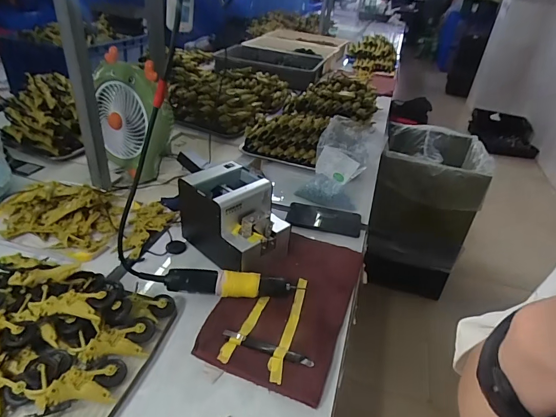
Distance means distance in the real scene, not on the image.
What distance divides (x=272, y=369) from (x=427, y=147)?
152.7 centimetres

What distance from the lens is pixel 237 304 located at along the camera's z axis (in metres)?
0.631

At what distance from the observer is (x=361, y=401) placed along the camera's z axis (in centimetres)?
134.1

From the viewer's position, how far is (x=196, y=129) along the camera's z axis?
1.202m

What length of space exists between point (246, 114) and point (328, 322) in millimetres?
780

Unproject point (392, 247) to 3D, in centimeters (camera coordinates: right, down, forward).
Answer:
(49.3, 16.6, 162.2)

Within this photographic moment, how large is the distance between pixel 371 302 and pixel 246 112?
3.257 feet

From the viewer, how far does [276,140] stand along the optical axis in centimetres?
108.4

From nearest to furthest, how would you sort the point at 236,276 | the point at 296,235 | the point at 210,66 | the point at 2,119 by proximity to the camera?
the point at 236,276 → the point at 296,235 → the point at 2,119 → the point at 210,66

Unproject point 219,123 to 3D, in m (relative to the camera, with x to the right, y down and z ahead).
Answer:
(-0.180, -0.259, 1.154)

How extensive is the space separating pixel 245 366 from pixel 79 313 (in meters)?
0.243

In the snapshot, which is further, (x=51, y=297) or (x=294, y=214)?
(x=294, y=214)

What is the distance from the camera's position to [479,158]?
5.175 ft

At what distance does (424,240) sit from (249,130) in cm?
90.5

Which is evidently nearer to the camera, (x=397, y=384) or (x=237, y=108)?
(x=237, y=108)

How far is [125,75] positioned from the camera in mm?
878

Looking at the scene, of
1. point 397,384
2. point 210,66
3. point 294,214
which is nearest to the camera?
point 294,214

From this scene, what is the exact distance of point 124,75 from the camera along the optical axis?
0.878 m

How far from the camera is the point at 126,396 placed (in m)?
0.493

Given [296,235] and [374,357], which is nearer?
[296,235]

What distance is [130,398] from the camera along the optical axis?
1.607ft

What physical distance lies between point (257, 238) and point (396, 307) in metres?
1.201

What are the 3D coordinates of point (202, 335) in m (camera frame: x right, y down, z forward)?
(-0.116, 0.194, 0.577)
